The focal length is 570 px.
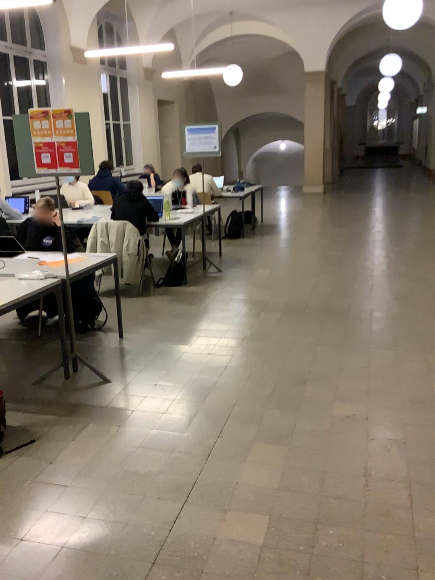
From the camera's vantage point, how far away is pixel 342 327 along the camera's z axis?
194 inches

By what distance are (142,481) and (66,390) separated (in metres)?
1.29

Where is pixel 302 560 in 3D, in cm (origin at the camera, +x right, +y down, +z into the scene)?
(33, 107, 228)

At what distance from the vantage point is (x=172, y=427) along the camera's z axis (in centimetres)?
336

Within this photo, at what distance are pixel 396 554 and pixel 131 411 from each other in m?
1.81

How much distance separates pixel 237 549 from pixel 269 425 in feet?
3.51

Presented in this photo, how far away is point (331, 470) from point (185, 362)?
169 cm

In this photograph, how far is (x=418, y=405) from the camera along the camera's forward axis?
3539 mm

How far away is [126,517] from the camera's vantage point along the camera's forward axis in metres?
2.55

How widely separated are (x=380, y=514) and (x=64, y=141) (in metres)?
2.90

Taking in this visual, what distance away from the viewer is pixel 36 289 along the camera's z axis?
12.1ft

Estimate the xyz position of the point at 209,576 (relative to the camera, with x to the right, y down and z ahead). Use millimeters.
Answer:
(-29, 1095, 2204)

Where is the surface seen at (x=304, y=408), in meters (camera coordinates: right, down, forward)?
(0.54, 0.73, 3.54)

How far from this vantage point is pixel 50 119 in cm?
373

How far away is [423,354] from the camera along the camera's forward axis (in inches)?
171

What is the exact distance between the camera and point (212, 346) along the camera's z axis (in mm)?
4615

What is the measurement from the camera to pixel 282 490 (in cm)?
273
